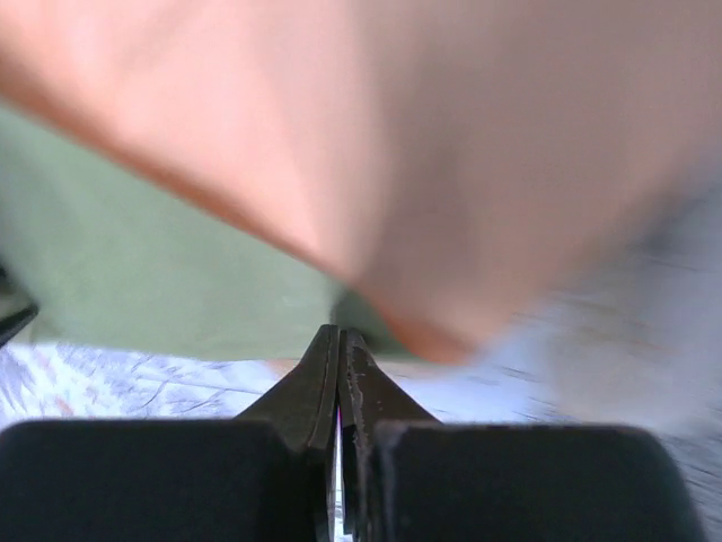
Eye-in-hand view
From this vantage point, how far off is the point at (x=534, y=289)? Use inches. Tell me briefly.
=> 4.6 inches from the camera.
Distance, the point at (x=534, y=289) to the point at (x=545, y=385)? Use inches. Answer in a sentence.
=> I get 1.2 inches.
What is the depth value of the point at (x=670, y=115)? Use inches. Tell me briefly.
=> Depth: 3.4 inches.
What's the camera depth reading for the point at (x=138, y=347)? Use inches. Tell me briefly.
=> Maybe 8.7 inches.
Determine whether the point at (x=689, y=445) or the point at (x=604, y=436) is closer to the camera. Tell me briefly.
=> The point at (x=604, y=436), I think.
